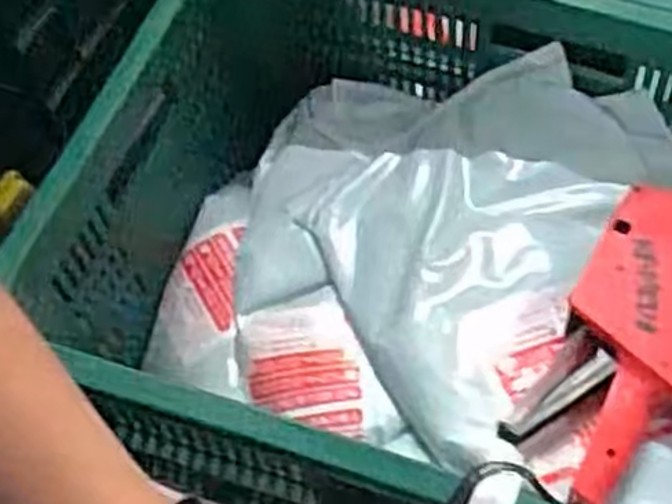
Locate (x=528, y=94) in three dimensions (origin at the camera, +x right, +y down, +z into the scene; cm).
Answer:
(14.5, -11.8, 72.1)

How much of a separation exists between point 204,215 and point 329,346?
0.557 ft

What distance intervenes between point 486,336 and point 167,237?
0.26m

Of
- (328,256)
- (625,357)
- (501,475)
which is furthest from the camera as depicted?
(328,256)

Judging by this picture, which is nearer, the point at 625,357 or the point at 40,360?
the point at 40,360

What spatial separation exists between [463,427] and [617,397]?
0.321ft

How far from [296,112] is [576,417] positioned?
34.2 cm

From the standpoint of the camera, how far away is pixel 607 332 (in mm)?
583

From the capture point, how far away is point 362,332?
2.202 ft

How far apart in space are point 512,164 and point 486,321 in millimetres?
132

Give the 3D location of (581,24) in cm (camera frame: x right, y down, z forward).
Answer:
(17.0, -15.7, 65.7)

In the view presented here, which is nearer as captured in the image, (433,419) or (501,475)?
(501,475)

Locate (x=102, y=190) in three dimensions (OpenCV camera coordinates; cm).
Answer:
(-14.8, -3.8, 64.3)

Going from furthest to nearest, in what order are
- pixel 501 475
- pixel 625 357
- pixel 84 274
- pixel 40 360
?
pixel 84 274 → pixel 625 357 → pixel 501 475 → pixel 40 360

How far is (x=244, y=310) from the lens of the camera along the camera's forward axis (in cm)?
70.7

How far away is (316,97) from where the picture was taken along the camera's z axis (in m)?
0.78

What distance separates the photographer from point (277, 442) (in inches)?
19.69

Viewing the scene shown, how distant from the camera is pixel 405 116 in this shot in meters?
0.77

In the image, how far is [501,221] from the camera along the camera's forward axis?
0.69 metres

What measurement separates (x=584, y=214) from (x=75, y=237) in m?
0.34

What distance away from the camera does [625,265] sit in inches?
23.87

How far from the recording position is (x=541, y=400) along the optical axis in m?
0.60

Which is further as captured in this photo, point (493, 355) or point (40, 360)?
point (493, 355)
